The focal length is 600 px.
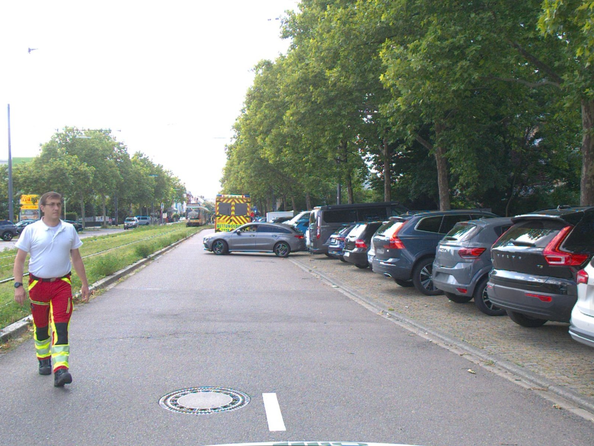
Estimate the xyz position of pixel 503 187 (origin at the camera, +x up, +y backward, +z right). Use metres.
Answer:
(1.79, -31.97, 10.97)

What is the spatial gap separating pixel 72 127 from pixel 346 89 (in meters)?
62.2

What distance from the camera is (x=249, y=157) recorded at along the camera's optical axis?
212ft

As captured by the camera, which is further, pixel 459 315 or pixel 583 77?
pixel 583 77

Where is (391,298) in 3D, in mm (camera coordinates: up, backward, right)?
(-1439, -12000, 1883)

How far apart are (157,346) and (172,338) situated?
0.74 metres

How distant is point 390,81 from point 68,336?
33.5 feet

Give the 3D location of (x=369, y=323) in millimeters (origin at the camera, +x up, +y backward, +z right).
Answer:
(-1484, -9341, 1122)

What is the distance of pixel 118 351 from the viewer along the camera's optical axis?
7.07 m

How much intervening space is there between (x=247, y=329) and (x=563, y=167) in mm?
29581

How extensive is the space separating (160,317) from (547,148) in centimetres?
2801

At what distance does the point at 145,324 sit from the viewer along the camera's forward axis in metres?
8.81

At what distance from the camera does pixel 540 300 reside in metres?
7.20

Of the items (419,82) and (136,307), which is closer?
(136,307)

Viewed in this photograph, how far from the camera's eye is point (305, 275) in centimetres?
1734

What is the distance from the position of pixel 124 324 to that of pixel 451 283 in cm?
527

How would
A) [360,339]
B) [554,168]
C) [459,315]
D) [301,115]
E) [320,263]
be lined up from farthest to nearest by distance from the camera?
[554,168], [301,115], [320,263], [459,315], [360,339]

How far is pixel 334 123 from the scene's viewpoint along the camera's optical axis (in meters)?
24.9

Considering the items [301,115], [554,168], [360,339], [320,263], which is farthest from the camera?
[554,168]

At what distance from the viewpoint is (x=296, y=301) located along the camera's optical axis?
1177 centimetres

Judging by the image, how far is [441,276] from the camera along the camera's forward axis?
10.5 m

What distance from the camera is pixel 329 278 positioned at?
1625cm
